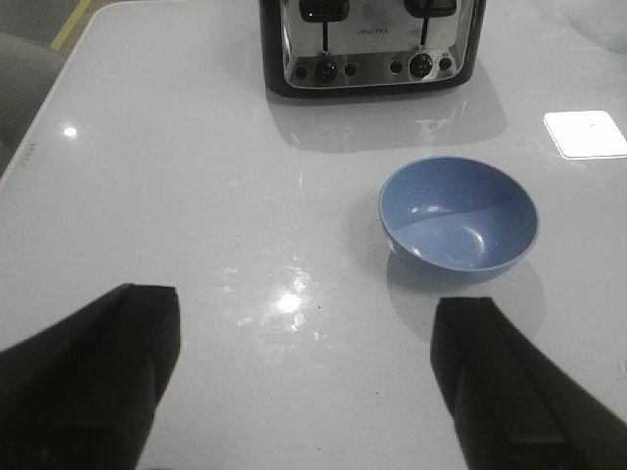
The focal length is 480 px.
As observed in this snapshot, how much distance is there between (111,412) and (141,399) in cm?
1.1

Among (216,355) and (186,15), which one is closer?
(216,355)

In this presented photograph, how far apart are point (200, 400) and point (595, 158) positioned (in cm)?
47.7

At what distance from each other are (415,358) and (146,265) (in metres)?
0.260

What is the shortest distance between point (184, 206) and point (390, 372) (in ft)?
0.888

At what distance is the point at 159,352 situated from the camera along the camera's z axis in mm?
95

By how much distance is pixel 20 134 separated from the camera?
26.38 inches

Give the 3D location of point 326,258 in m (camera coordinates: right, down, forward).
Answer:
(0.012, 0.043, 0.458)

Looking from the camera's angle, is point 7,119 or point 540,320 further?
point 7,119

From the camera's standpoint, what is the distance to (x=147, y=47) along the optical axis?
2.402 feet

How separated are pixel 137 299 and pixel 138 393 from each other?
2.4 cm

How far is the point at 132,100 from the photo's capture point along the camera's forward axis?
64.0 centimetres

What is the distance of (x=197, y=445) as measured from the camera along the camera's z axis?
1.151ft

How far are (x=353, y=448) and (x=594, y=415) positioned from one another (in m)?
0.305

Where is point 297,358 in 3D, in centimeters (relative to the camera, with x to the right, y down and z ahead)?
(-1.4, 11.9, 39.1)

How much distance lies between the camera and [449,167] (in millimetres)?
467

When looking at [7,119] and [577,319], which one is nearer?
[577,319]

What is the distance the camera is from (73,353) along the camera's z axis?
8.1 centimetres

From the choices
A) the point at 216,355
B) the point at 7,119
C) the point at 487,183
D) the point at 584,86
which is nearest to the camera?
the point at 216,355

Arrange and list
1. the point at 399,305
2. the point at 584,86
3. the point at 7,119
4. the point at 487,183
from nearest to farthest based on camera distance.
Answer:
1. the point at 399,305
2. the point at 487,183
3. the point at 584,86
4. the point at 7,119

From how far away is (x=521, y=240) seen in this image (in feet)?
1.346

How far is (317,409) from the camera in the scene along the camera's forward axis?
0.364 m

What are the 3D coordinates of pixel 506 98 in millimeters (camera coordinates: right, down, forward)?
(245, -146, 614)
